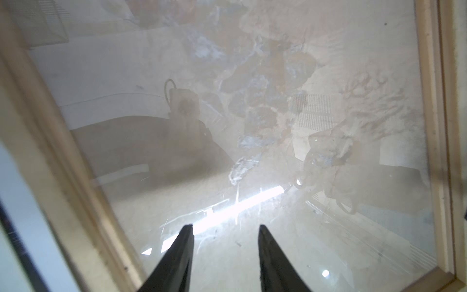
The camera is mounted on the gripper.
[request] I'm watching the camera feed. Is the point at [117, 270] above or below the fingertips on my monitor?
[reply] Below.
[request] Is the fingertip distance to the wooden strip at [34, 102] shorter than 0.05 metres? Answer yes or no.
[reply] No.
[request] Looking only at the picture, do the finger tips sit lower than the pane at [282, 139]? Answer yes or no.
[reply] Yes.
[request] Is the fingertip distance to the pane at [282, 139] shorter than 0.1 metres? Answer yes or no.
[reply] Yes.
